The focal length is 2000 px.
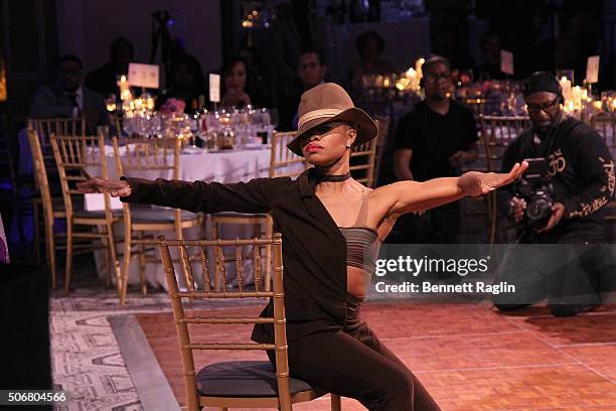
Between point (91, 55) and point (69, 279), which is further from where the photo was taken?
point (91, 55)

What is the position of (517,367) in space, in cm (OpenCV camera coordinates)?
(91, 70, 865)

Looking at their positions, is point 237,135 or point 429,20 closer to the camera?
point 237,135

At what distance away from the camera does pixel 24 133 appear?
49.8ft

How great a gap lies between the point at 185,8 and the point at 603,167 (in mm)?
12733

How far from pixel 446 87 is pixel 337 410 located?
20.1 ft

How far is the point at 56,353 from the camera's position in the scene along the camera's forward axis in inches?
373

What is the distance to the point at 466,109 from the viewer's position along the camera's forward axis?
39.9ft

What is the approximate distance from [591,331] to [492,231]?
2645mm

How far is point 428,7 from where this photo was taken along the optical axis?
22.6 metres

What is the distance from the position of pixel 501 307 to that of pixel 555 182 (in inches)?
31.9

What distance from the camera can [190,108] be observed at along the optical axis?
648 inches

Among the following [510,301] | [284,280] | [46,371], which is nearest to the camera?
[46,371]

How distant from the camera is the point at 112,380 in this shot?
28.0 feet

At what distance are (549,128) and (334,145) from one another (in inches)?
200

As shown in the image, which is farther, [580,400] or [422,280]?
[422,280]

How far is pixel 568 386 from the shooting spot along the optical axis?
8.04m

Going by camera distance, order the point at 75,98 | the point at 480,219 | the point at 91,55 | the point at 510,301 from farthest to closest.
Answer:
1. the point at 91,55
2. the point at 75,98
3. the point at 480,219
4. the point at 510,301

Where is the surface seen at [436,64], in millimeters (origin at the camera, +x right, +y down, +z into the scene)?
(752, -823, 11729)

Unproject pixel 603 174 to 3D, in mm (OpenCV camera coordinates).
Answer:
(1509, -157, 10226)

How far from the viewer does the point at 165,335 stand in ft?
33.0

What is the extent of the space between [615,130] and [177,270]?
9.12 ft

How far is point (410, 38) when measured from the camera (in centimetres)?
2303
